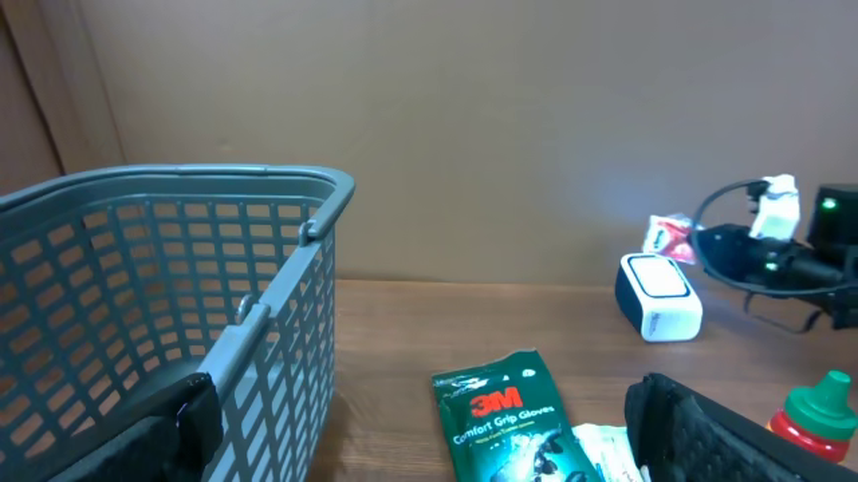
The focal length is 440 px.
The bottle is on the left or the right of the end effector? Answer: right
side-to-side offset of the crinkled green glove packet from fingertips Answer: right: 79 millimeters
If the end effector travels 100 millimeters straight along where it's pointed, does it stop short of the bottle? Answer: yes
How far off is the crinkled green glove packet from whoever took this picture? Answer: approx. 459 millimeters
